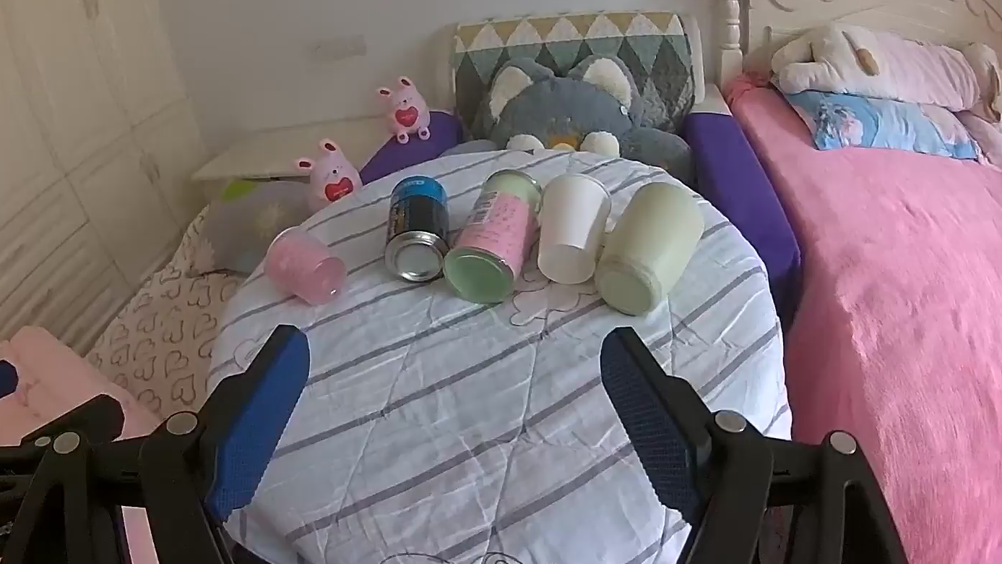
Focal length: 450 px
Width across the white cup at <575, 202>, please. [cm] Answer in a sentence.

The real-world width of the white cup at <575, 202> is close to 6 centimeters.

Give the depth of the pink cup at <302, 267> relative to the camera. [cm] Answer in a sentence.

The camera sees the pink cup at <302, 267> at a depth of 41 centimeters.

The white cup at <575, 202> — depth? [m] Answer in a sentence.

The white cup at <575, 202> has a depth from the camera of 0.39 meters.

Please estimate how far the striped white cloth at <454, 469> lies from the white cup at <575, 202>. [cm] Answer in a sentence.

The direct distance between the striped white cloth at <454, 469> and the white cup at <575, 202> works out to 25 centimeters.

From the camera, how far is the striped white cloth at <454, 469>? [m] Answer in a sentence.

The striped white cloth at <454, 469> is at a depth of 0.26 meters.

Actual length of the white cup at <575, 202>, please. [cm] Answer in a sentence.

From one end to the other, the white cup at <575, 202> is roughly 10 centimeters.

